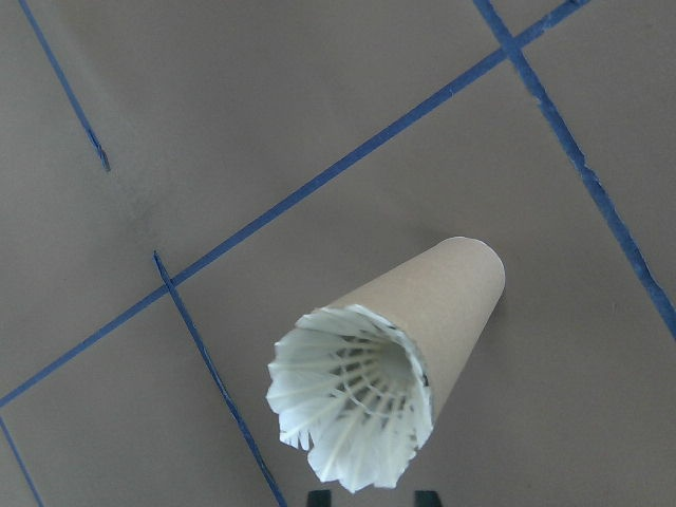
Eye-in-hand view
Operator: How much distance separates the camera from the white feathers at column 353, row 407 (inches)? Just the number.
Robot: 8.6
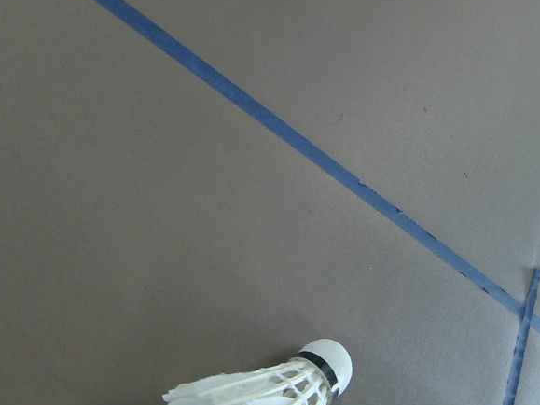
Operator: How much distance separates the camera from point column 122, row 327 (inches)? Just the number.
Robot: 7.6
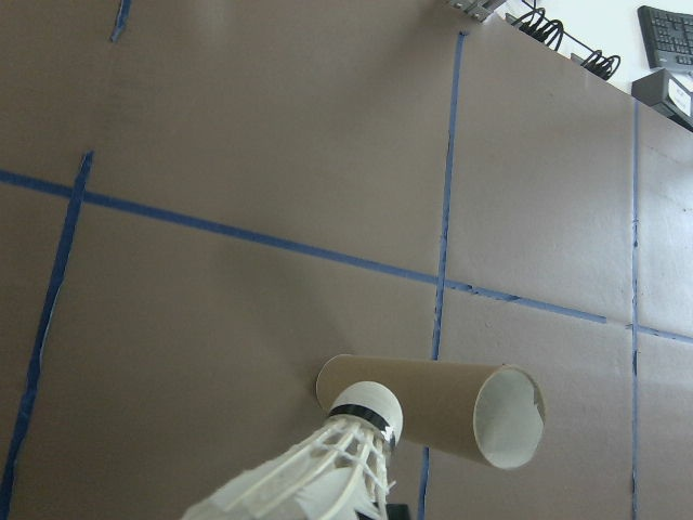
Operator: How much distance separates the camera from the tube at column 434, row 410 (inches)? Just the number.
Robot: 14.1
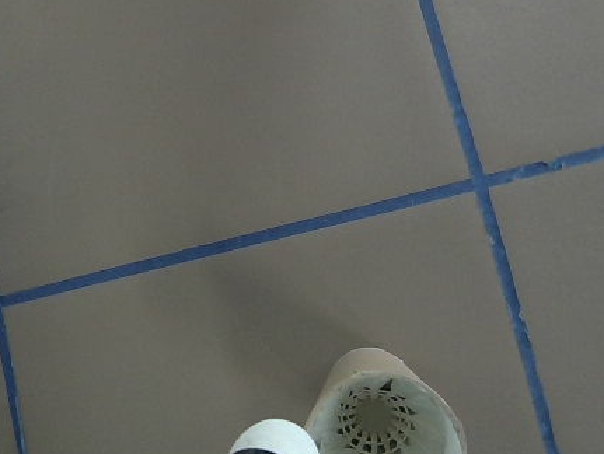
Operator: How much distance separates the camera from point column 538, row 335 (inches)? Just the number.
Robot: 19.1
